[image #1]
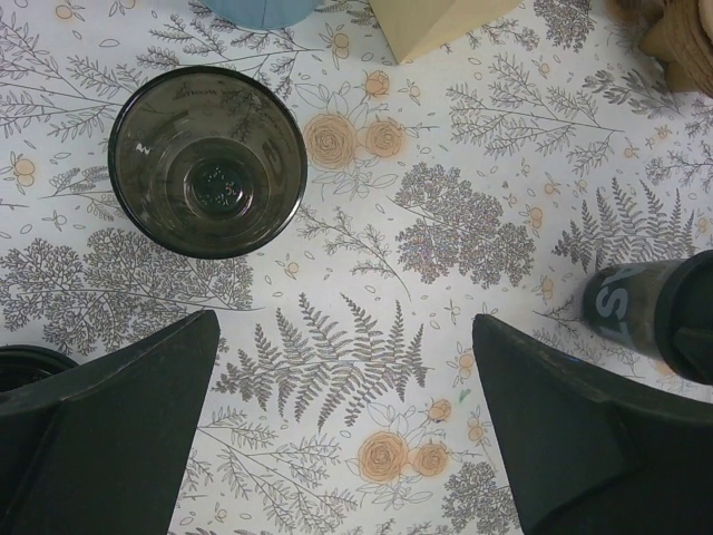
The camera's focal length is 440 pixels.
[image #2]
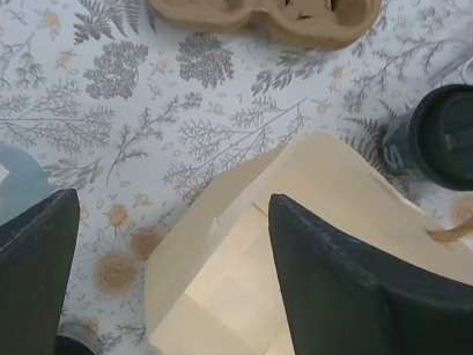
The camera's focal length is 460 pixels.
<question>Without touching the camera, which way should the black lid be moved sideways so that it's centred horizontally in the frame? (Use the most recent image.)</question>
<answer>left</answer>
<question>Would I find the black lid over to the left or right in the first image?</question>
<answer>right</answer>
